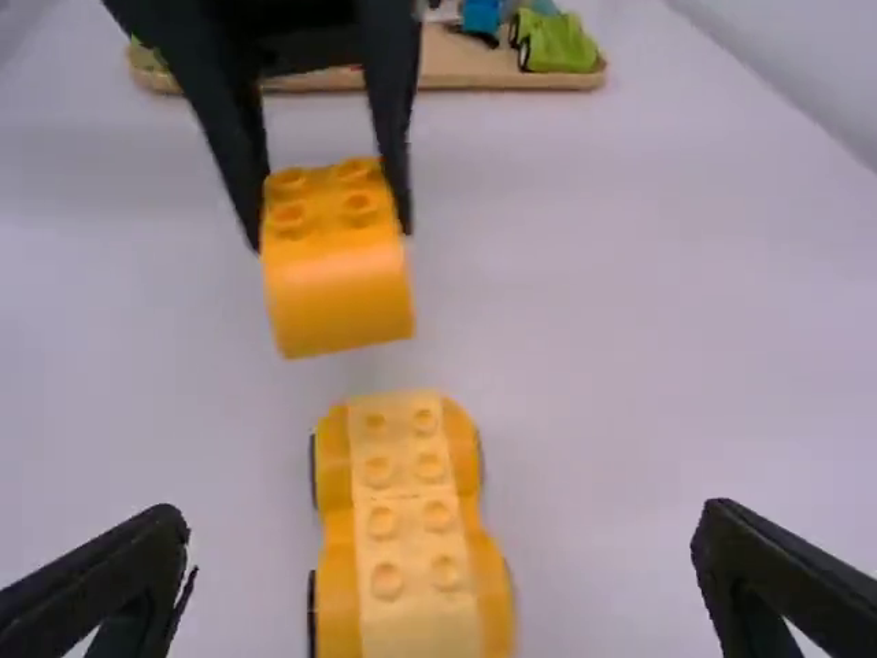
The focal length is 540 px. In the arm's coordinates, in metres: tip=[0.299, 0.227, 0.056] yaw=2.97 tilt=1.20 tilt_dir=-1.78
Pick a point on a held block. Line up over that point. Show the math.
Held block: pixel (335, 261)
Spot straight below the gripper: (423, 623)
Gap right in the image ≈ -0.025 m
Gap up in the image ≈ 0.053 m
Image right, in the arm's axes = (cos(yaw), sin(yaw)) = (cos(2.97), sin(2.97)) = (-0.985, 0.171)
Image up, in the arm's axes = (-sin(yaw), cos(yaw)) = (-0.171, -0.985)
Move = gap right × image right + gap up × image up = -0.025 × (-0.985, 0.171) + 0.053 × (-0.171, -0.985) = (0.016, -0.056) m
Target = tip + move = (0.299, 0.227) + (0.016, -0.056) = (0.315, 0.171) m
Length of the move = √(0.016² + (-0.056)²) = 0.058 m
Lined up before moving (within 0.02 m)? 0.058 ≥ 0.02, so no
